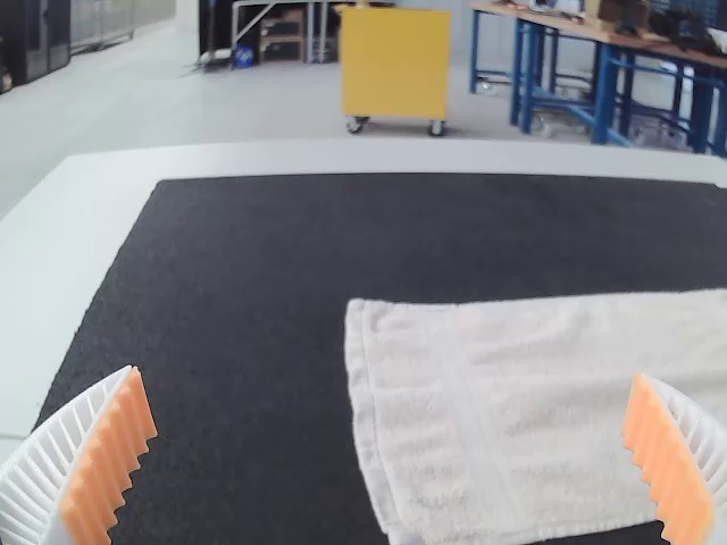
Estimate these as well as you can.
Q1. Where along the depth axis is the towel at (534, 397), counting from the camera?
A1. ~44.1 cm.

Q2. Checking: how far is the spot at pixel (392, 292) from my camera right now?
A2. ~57.8 cm.

Q3. As seen in the photo, which lies farther from the camera: the spot at pixel (223, 340) or the spot at pixel (444, 187)?
A3. The spot at pixel (444, 187).

Q4. please estimate depth for the spot at pixel (72, 361)
A4. ~45.1 cm.

Q5. For the spot at pixel (155, 55) and the spot at pixel (252, 386), how much farther from the camera is the first?
A5. ~657.9 cm.

Q6. Estimate the distance between the camera and the spot at pixel (537, 154).
A6. ~103.2 cm.

